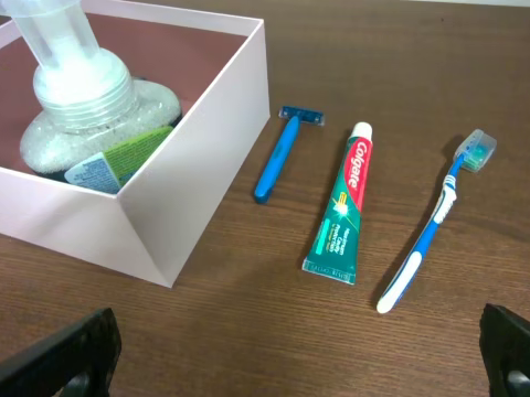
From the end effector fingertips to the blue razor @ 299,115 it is twenty-seven centimetres.
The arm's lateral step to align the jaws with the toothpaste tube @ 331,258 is three centimetres right.
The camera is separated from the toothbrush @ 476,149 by thirty centimetres.
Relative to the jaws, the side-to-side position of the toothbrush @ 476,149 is fifteen centimetres right.
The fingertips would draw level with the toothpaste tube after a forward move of thirteen centimetres.
